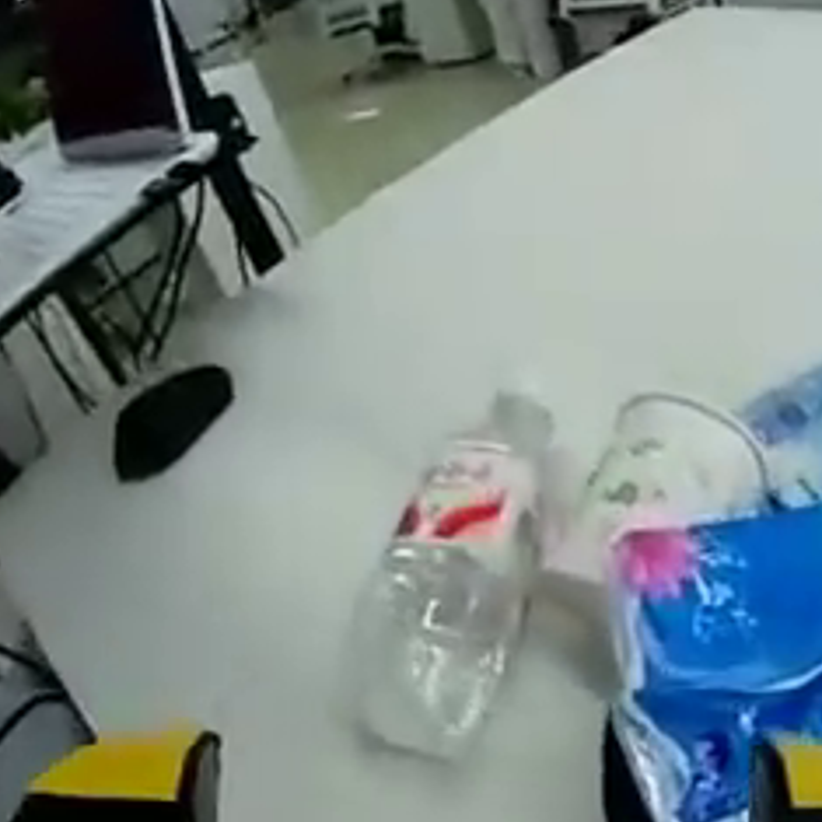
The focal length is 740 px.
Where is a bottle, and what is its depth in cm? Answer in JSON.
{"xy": [445, 603], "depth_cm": 26.9}
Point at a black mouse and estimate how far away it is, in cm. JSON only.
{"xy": [173, 411], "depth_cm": 47.3}
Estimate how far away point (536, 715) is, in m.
0.267
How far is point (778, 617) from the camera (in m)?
0.217
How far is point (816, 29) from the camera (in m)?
0.813
